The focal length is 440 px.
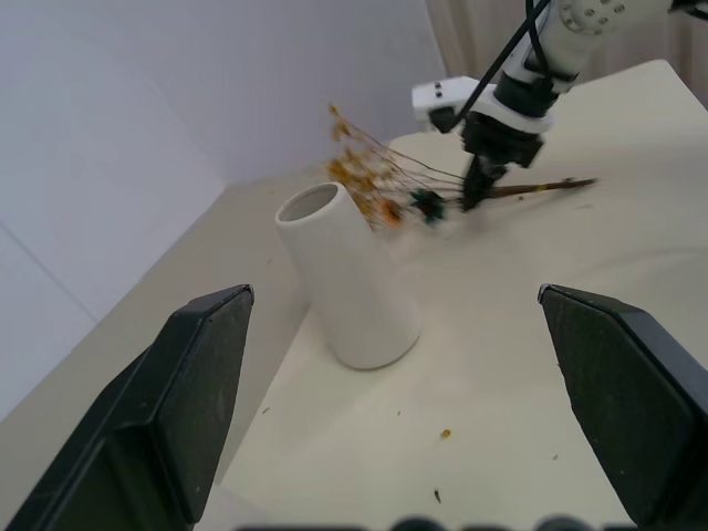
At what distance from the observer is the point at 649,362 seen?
6.7 cm

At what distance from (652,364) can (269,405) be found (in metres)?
0.347

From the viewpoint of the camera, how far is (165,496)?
0.211 ft

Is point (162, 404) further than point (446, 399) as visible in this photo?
No

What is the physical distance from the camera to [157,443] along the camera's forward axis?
0.196 feet

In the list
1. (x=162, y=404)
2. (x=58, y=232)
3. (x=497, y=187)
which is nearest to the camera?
(x=162, y=404)

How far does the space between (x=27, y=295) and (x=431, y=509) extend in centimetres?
60.4

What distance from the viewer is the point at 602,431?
0.262 feet

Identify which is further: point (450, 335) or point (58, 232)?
point (58, 232)

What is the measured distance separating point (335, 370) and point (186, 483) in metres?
0.316

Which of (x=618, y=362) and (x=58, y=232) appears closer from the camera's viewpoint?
(x=618, y=362)

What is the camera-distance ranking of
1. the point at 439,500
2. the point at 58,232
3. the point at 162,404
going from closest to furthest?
1. the point at 162,404
2. the point at 439,500
3. the point at 58,232

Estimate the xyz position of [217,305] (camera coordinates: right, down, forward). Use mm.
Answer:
(-26, 7, 85)

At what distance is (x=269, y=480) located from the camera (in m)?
0.314

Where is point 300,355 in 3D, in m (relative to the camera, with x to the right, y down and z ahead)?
(-0.050, 0.081, 0.411)

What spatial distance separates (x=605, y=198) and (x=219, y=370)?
1.404ft

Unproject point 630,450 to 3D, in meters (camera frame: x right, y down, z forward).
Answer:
(0.046, 0.030, 0.072)

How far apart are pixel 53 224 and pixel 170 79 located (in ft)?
1.249

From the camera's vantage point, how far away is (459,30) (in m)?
1.235

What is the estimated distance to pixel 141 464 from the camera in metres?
0.060

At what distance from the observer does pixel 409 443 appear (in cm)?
29.4

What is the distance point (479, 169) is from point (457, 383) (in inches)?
8.50

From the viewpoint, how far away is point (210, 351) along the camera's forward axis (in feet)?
0.252
